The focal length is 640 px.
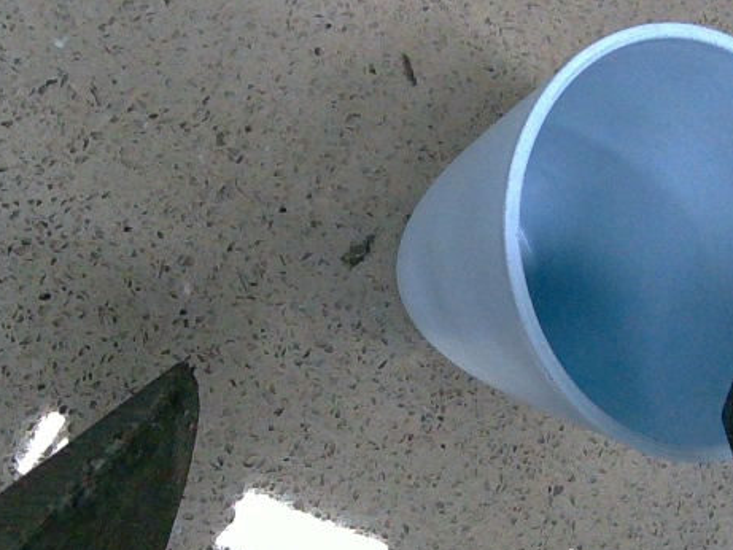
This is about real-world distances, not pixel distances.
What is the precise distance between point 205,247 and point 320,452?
0.228 feet

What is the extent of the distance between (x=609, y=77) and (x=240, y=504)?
0.483 ft

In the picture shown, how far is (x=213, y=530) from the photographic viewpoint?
0.593 ft

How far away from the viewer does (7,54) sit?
0.177 m

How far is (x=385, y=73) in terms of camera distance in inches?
8.13

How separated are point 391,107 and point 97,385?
12.1 centimetres

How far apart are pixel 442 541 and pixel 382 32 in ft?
0.541

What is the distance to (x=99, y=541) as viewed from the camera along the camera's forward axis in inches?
2.99

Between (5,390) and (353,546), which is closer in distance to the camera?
(5,390)

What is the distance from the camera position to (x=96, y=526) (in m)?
0.075

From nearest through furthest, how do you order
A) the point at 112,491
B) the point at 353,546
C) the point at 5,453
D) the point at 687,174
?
the point at 112,491, the point at 687,174, the point at 5,453, the point at 353,546

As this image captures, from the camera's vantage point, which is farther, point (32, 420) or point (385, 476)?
point (385, 476)

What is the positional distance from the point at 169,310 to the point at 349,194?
64 millimetres

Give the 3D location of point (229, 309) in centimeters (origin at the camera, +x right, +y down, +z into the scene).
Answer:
(-4.0, 1.0, 18.7)

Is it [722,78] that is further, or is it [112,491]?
[722,78]

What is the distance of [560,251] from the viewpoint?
7.80 inches

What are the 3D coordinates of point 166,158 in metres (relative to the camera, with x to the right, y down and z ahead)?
(-0.058, -0.034, 0.186)

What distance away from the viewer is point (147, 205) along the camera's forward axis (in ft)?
0.601

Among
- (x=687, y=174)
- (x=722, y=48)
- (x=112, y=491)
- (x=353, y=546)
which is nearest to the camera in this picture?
(x=112, y=491)

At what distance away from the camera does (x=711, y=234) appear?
0.484 feet

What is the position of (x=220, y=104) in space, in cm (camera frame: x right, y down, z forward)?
(-4.3, -5.1, 19.1)

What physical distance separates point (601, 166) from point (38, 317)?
6.12 inches

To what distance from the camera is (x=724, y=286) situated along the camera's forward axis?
0.467 ft
